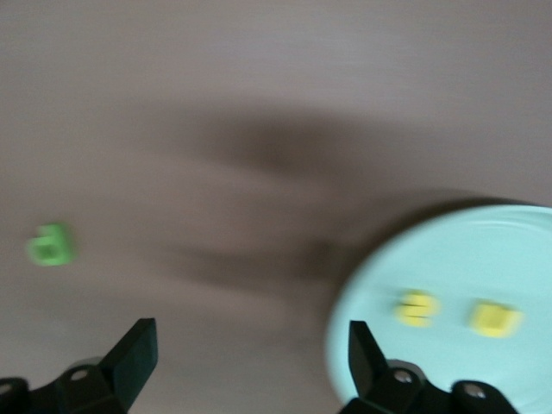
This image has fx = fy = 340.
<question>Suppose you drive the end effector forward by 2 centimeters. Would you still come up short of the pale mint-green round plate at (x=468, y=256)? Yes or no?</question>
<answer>yes</answer>
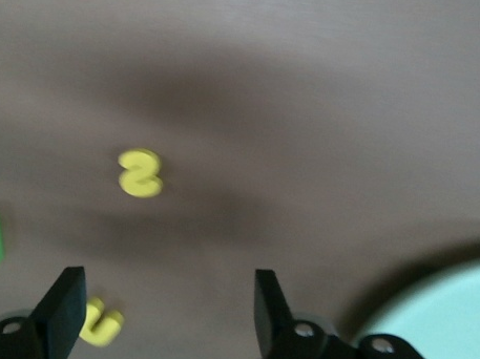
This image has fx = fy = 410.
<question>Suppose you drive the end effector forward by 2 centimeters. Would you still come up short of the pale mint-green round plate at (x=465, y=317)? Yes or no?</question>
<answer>yes</answer>
